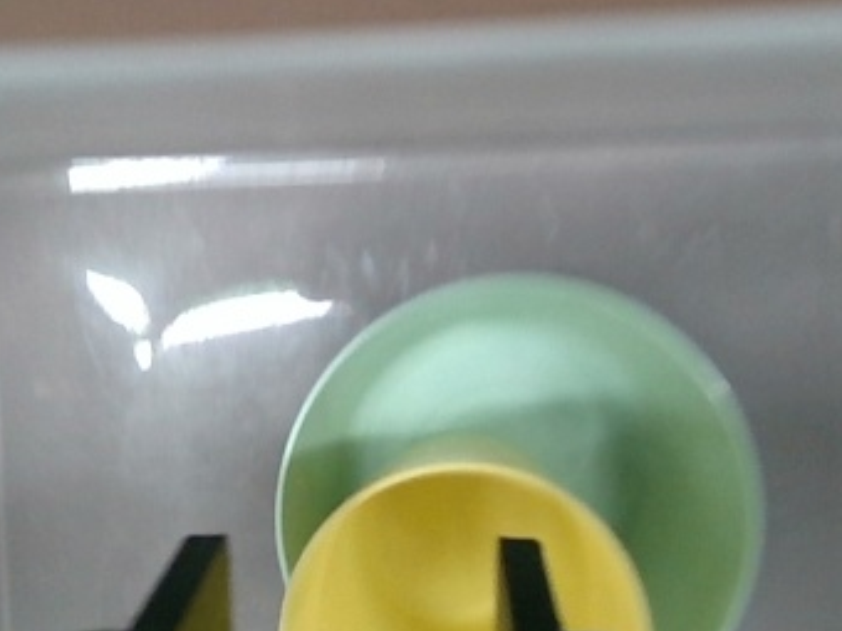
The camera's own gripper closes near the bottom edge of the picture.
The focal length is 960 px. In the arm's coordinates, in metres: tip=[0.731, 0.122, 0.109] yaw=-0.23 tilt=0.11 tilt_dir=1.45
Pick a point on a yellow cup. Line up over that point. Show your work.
Yellow cup: at (392, 600)
Where the gripper would land: (387, 500)
Error right in the picture ≈ 0.001 m
Error up in the picture ≈ -0.025 m
Picture right, in the arm's axes = (cos(yaw), sin(yaw)) = (cos(-0.23), sin(-0.23)) = (0.974, -0.228)
Picture up, in the arm's axes = (-sin(yaw), cos(yaw)) = (0.228, 0.974)
Move = error right · picture right + error up · picture up = 0.001 · (0.974, -0.228) + (-0.025) · (0.228, 0.974) = (-0.005, -0.025) m
Target = tip + move = (0.731, 0.122) + (-0.005, -0.025) = (0.726, 0.097) m
Distance to move = √((-0.005)² + (-0.025)²) = 0.025 m
Already lined up (within 0.02 m)? 0.025 ≥ 0.02, so no
